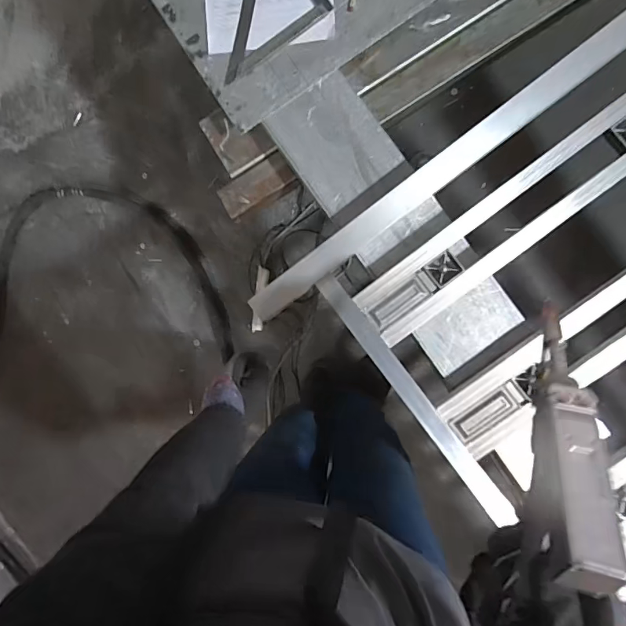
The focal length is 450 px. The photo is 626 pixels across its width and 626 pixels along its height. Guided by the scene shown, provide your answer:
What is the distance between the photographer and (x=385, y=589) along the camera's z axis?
462 millimetres

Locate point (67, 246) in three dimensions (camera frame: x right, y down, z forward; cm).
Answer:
(-77.6, -21.3, 134.9)

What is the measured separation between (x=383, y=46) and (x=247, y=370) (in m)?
0.587

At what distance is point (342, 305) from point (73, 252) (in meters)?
1.060

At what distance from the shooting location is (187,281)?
4.451ft

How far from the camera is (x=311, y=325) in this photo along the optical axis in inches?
53.09

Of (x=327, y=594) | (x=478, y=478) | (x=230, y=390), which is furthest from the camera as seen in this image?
(x=478, y=478)

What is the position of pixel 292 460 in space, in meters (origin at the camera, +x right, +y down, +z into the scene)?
(-0.033, 0.214, 0.661)

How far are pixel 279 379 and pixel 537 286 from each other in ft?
2.464

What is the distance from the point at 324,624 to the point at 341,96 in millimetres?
690

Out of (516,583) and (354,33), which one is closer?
(516,583)

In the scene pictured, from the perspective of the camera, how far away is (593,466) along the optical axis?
323 millimetres

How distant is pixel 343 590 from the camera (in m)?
0.426

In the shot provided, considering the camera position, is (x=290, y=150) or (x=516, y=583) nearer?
(x=516, y=583)

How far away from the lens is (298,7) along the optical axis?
696mm

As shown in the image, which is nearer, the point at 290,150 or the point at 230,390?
the point at 230,390

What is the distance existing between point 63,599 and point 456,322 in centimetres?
58.7

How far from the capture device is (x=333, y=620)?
1.291ft

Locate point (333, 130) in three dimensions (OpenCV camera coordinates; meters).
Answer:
(0.032, -0.295, 0.710)

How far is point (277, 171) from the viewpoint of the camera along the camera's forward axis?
771mm

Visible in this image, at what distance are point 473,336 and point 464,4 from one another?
1.812 ft

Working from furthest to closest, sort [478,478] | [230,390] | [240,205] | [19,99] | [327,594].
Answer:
[19,99] → [240,205] → [478,478] → [230,390] → [327,594]

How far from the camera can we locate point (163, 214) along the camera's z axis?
4.408ft
